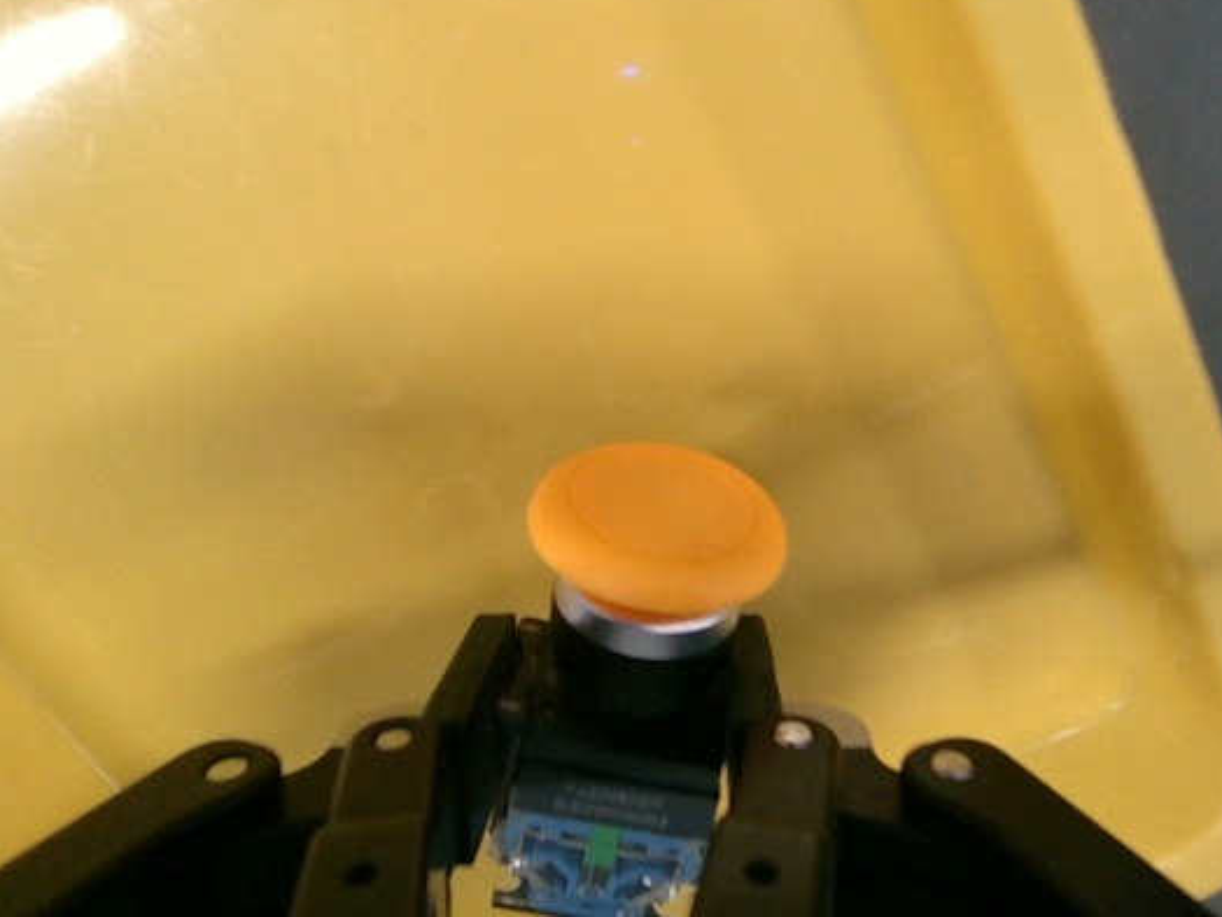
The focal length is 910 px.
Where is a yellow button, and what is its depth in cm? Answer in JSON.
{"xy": [658, 530], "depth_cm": 13.5}
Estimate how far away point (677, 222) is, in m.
0.164
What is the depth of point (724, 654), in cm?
13.9
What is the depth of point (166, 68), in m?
0.154
